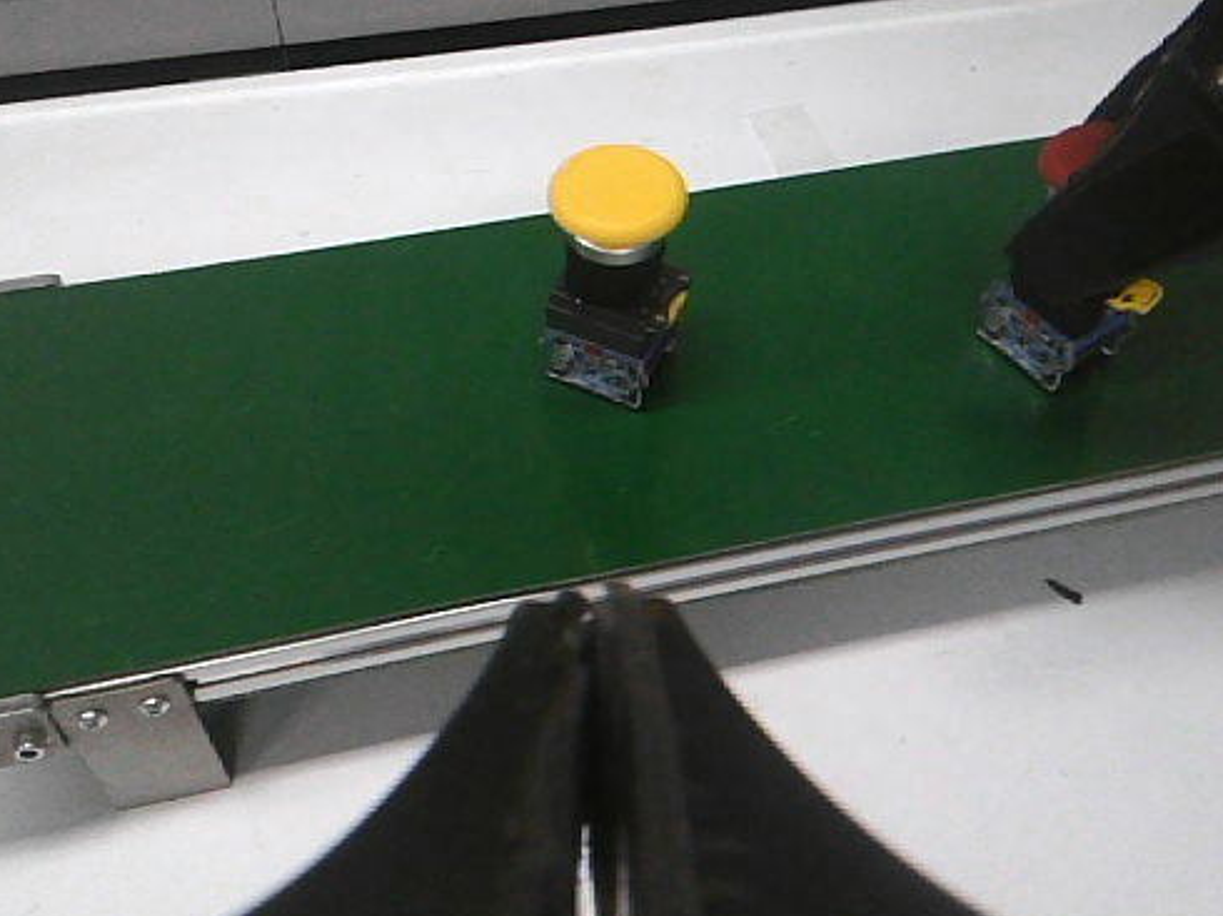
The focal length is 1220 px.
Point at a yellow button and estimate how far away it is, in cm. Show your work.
Location: (620, 198)
Edge pixels: (550, 197), (687, 197)
Size in pixels = 687 - 550 = 137 px
Actual size ≈ 3.6 cm
Distance from the camera = focal length · actual size / size in pixels = 1220 · 3.6 / 137 = 32.1 cm
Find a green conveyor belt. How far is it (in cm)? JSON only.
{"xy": [58, 485], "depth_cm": 35.6}
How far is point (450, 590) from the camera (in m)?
0.336
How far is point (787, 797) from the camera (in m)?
0.080
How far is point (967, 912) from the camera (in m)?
0.067
